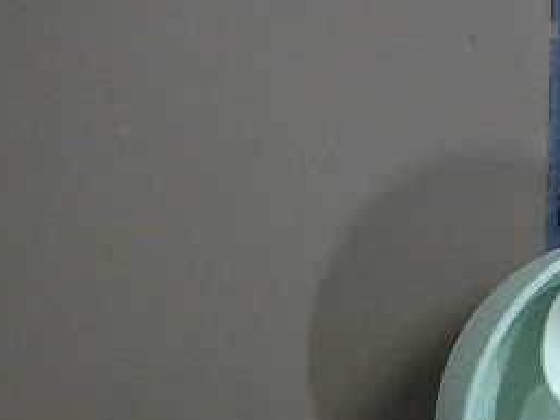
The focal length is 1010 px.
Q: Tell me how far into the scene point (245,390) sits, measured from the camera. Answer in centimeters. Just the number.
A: 32.9
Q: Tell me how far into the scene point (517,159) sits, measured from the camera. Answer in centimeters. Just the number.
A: 36.0
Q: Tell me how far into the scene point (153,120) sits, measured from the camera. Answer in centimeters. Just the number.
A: 31.7
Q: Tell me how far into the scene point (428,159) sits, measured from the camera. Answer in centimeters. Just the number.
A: 34.8
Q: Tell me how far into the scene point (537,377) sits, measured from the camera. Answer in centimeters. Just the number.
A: 35.5
